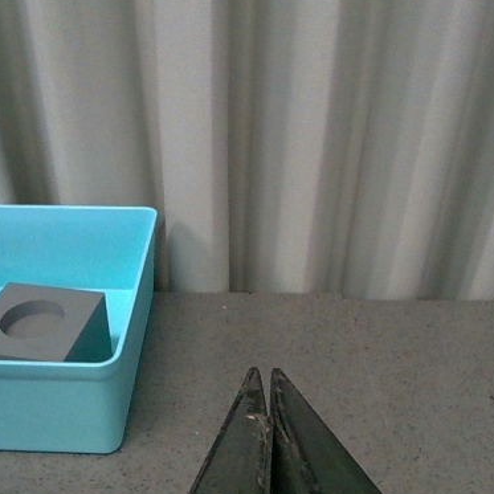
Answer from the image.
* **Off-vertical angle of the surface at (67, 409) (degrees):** 6 degrees
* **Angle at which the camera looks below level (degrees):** 29 degrees
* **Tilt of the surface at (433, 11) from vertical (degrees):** 0 degrees
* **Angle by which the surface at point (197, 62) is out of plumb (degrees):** 4 degrees
